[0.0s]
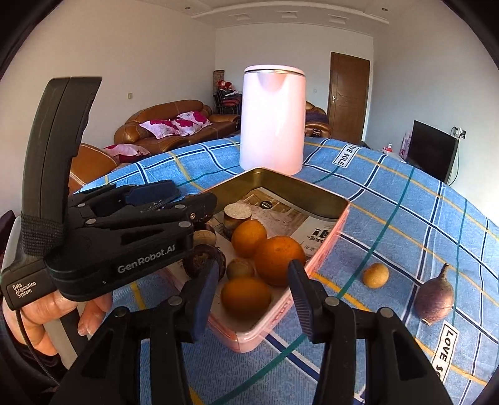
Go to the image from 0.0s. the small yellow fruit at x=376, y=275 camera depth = 156 mm
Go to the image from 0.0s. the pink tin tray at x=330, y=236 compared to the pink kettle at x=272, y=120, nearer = the pink tin tray
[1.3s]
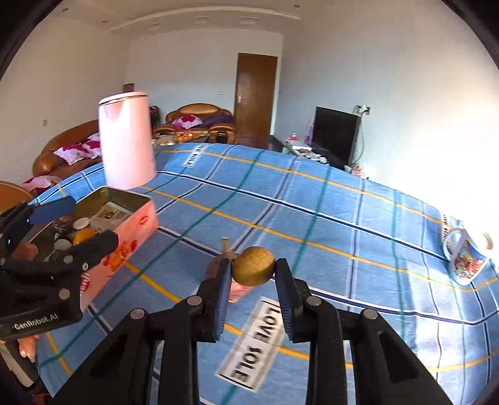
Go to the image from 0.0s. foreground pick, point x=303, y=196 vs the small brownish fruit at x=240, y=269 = the small brownish fruit at x=240, y=269
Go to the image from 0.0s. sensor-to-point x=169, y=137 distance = 1884 mm
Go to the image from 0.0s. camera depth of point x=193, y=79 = 3048 mm
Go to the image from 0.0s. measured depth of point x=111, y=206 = 134 mm
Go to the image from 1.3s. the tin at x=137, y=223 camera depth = 224 mm
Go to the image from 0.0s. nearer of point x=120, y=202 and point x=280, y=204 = point x=120, y=202
